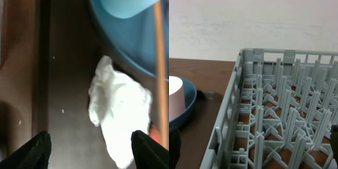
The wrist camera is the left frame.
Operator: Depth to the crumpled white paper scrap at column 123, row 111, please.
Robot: Approximately 15.9 cm.
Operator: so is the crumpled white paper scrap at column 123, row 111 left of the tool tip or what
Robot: Nope.
